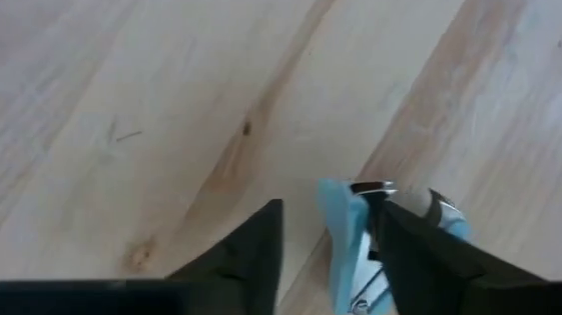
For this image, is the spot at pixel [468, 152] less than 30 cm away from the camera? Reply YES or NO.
YES
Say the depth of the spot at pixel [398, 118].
Seen from the camera, the spot at pixel [398, 118] lies at a depth of 12.3 cm.
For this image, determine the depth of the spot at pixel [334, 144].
The spot at pixel [334, 144] lies at roughly 12.0 cm from the camera.
